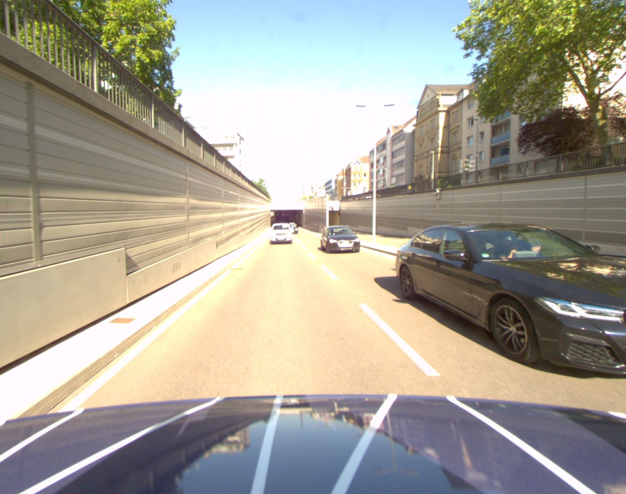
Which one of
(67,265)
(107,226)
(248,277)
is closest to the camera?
(67,265)

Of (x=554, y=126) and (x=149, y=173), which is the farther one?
(x=554, y=126)

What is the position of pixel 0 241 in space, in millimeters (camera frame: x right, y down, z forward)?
(-3129, -48, 3018)

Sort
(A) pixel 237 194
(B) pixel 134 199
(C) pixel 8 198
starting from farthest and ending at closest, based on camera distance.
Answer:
(A) pixel 237 194
(B) pixel 134 199
(C) pixel 8 198

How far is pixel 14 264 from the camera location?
3.19 metres

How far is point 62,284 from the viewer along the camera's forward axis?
388cm

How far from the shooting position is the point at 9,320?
10.2 ft

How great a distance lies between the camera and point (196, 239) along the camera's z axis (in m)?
10.4

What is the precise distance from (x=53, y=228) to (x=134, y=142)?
263 centimetres

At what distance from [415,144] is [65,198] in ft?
255

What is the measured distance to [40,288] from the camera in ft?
11.5

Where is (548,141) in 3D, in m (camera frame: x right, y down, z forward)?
(20.40, -9.37, 31.12)

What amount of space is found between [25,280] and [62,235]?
0.77 meters

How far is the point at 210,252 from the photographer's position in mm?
12186

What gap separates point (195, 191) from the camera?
10174mm

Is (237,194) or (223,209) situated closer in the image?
(223,209)

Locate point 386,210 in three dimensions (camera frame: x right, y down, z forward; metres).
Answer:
(9.69, -5.08, 46.75)

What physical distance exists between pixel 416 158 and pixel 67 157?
7196 centimetres

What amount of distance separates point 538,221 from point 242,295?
18.4m

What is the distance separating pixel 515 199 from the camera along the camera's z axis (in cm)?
2139

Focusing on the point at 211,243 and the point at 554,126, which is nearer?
the point at 211,243

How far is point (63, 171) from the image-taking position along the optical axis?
12.9ft

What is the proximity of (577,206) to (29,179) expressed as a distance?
825 inches
